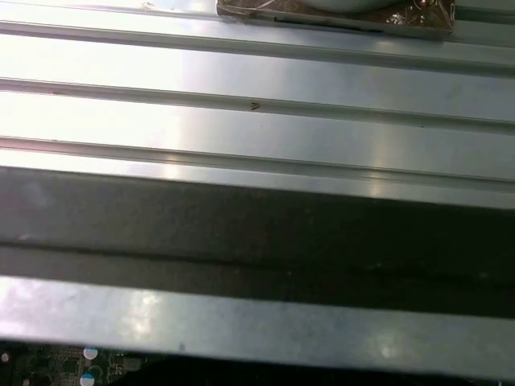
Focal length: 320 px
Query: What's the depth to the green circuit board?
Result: Close to 6.9 inches.
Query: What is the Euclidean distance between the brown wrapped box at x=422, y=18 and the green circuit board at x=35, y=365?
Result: Roughly 12.4 inches in a straight line.
